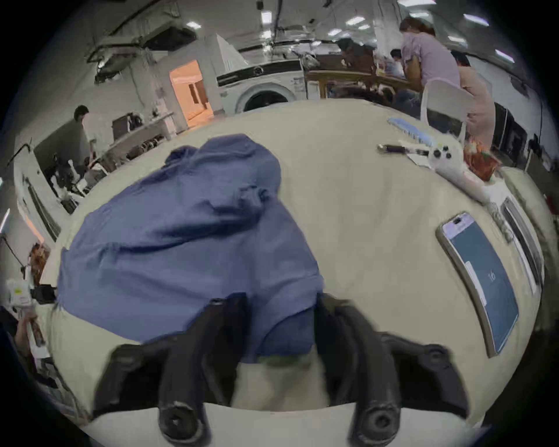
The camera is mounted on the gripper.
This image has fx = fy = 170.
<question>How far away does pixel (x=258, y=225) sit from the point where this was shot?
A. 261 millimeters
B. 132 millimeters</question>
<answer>B</answer>
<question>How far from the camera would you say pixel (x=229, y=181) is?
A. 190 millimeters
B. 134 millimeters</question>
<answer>A</answer>
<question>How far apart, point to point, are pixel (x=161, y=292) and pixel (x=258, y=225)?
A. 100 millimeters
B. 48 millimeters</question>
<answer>A</answer>
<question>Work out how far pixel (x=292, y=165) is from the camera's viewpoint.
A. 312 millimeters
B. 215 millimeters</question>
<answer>B</answer>
